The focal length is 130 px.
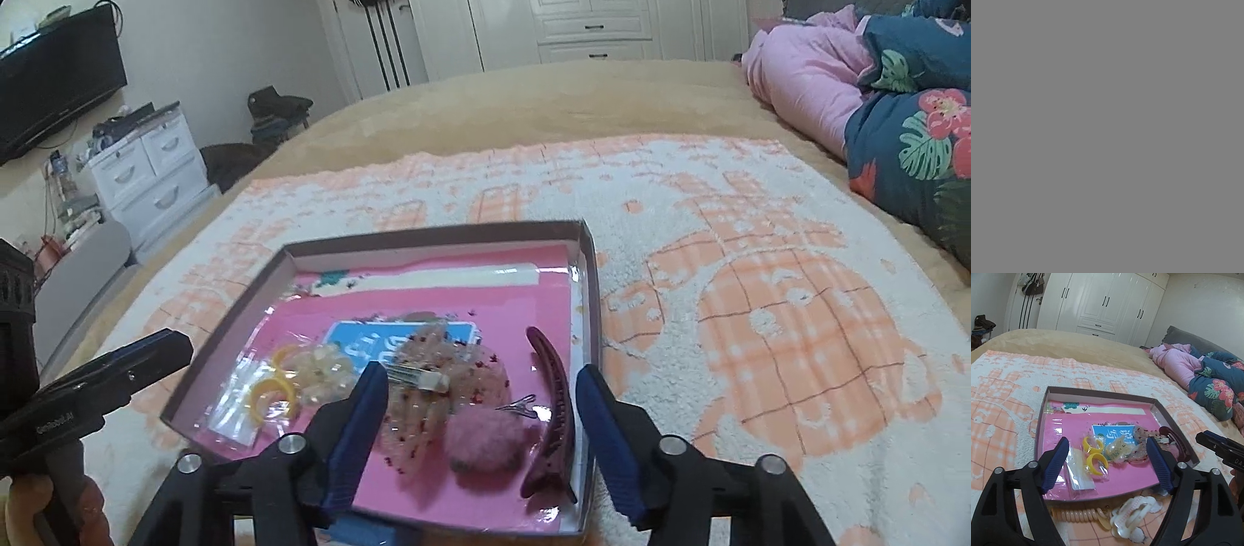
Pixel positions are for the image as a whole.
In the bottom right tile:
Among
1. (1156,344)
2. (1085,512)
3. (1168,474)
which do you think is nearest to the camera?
(1168,474)

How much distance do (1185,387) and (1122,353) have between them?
1.893ft

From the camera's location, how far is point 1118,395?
327 mm

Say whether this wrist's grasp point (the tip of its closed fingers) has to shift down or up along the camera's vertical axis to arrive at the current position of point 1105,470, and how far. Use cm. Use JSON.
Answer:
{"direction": "down", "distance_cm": 6.5}

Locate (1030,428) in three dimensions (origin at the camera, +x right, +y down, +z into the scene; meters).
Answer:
(-0.139, 0.035, 0.205)

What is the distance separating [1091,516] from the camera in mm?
118

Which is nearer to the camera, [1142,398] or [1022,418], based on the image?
[1022,418]

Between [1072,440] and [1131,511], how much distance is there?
15.1 cm

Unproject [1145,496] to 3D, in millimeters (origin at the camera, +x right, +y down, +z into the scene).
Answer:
(53, 124, 147)

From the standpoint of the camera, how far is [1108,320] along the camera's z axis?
2.132 m

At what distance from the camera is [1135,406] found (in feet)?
1.171

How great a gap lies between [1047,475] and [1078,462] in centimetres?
11.0

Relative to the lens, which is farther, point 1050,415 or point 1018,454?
point 1050,415

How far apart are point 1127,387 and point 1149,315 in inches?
110.80

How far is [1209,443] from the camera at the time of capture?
144mm

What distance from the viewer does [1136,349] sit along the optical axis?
1.522 m

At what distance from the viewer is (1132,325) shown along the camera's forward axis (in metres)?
2.304

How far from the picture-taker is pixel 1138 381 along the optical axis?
545mm

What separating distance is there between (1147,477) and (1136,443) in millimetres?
71

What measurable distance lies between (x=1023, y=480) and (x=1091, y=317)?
2669 mm

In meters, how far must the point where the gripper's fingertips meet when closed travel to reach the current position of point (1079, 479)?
0.076

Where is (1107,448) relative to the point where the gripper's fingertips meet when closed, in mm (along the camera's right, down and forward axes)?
(2, 32, 73)

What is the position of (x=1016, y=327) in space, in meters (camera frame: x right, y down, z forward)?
(-2.110, -1.880, 1.958)

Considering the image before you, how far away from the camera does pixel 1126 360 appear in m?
0.825

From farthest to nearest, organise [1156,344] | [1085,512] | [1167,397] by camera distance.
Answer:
[1156,344], [1167,397], [1085,512]

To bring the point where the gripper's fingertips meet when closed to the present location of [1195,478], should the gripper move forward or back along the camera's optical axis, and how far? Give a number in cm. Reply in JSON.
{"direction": "back", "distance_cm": 7.4}

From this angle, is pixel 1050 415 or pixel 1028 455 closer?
pixel 1028 455
